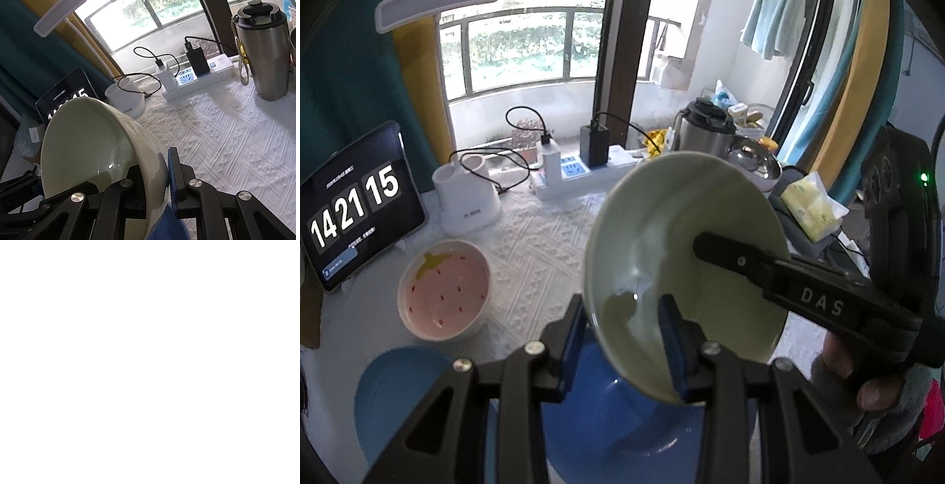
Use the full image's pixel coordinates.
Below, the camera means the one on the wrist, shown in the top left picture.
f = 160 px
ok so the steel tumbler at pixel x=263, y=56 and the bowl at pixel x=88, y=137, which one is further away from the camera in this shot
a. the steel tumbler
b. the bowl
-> a
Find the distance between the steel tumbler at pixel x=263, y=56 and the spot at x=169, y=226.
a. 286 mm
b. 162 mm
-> a
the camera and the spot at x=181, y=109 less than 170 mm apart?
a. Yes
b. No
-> b
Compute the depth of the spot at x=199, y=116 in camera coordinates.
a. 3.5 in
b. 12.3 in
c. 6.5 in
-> b
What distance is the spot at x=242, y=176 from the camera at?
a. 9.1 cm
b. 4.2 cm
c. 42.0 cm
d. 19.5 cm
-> d
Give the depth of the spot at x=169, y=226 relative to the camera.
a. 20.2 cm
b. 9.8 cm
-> a
